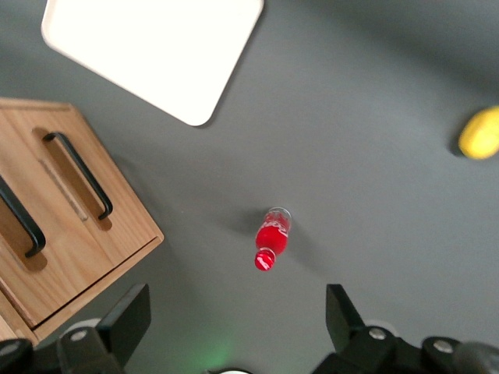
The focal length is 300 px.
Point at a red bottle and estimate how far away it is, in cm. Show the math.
Position in the image: (270, 239)
Endpoints: (257, 236), (287, 242)
Apparent span = √((287 − 257)² + (242 − 236)²) = 31 px
Real span ≈ 5.1 cm
Depth = focal length × real span ÷ apparent span = 300 × 5.1 ÷ 31 = 49.4 cm
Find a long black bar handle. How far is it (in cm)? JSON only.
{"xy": [107, 206], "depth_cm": 51.1}
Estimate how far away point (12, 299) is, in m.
0.337
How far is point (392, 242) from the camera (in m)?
0.579
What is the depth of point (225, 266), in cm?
65.6
